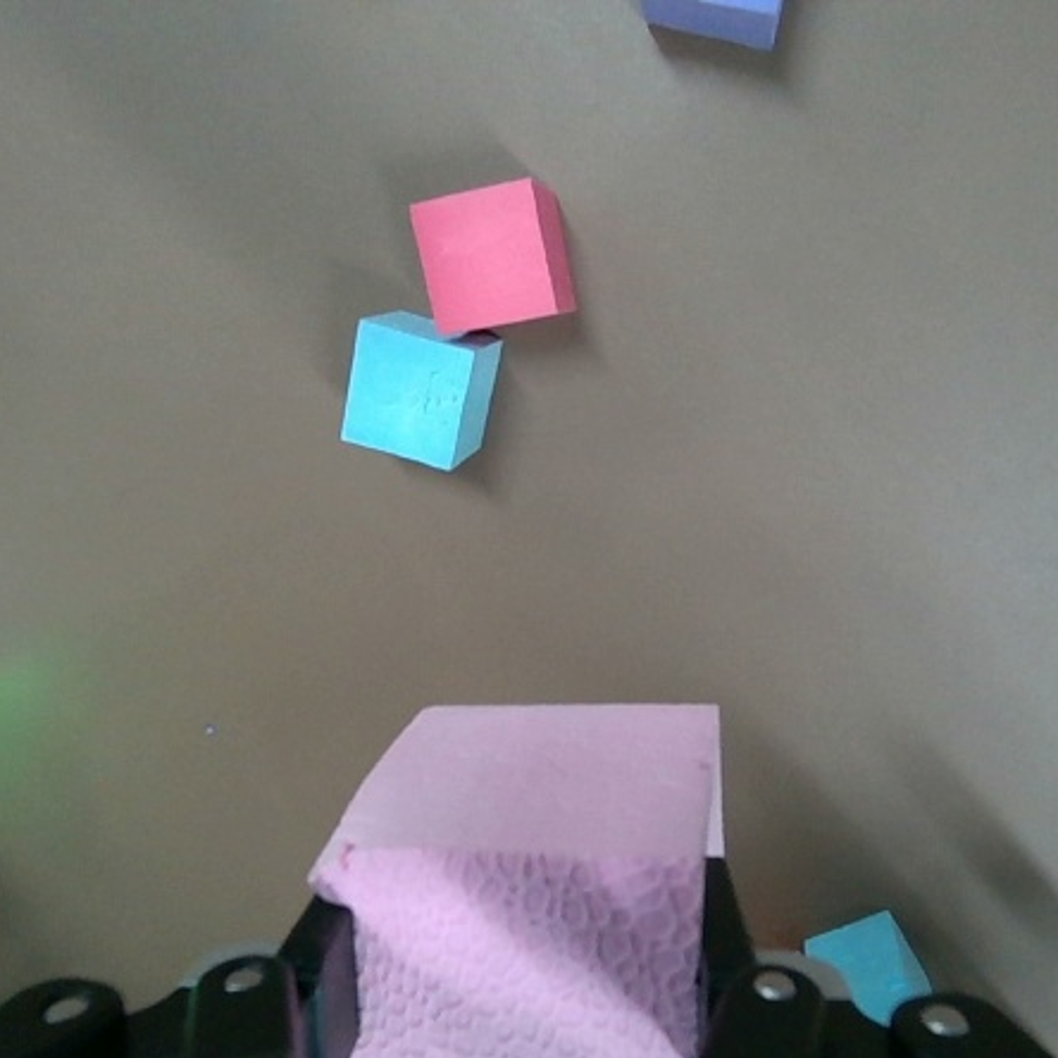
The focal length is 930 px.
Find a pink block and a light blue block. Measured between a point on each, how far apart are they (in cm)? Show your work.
Pink block: at (518, 856), depth ≈ 13.1 cm
Light blue block: at (422, 387), depth ≈ 44.9 cm
Gap across the image ≈ 15.2 cm
Depth gap = 44.9 - 13.1 = 31.8 cm
Straight-line distance = √(gap across the image² + depth gap²) = √(15.2² + 31.8²) = 35.2 cm
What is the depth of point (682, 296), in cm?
47.6
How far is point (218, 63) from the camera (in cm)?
47.0
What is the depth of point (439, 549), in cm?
54.1
